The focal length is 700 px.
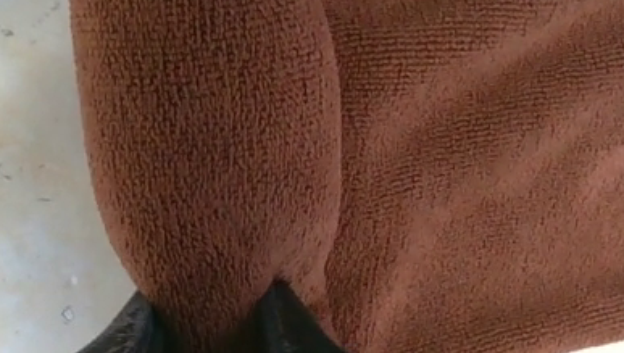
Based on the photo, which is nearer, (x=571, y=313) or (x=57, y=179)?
(x=57, y=179)

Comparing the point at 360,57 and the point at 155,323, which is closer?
the point at 155,323

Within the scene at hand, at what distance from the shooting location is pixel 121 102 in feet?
0.379

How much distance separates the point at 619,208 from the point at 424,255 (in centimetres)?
5.8

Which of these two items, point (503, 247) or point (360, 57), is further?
point (503, 247)

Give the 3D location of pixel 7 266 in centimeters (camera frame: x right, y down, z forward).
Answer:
(-6.6, 2.0, 14.4)

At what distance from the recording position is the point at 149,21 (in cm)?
11.3

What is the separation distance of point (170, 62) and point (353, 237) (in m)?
0.062

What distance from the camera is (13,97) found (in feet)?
0.453

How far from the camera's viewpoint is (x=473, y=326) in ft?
0.574

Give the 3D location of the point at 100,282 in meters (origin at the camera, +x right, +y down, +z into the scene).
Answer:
(-0.048, 0.024, 0.153)

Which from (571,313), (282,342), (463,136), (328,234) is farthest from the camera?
(571,313)

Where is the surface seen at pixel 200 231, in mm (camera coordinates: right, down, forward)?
(-20, 10, 121)

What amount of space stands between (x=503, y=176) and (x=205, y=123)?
8.3 centimetres

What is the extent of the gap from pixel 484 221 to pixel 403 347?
0.117 feet

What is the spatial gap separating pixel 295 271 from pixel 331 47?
44 millimetres

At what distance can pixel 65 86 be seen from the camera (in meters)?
0.142

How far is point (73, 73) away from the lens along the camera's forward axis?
142 mm

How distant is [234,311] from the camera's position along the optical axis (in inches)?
4.93

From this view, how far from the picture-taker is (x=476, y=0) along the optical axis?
0.158 m

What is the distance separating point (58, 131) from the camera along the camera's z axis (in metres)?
0.143

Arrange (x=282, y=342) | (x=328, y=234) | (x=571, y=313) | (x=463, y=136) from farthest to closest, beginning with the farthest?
(x=571, y=313) > (x=463, y=136) > (x=328, y=234) > (x=282, y=342)

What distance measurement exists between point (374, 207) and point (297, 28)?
0.049m
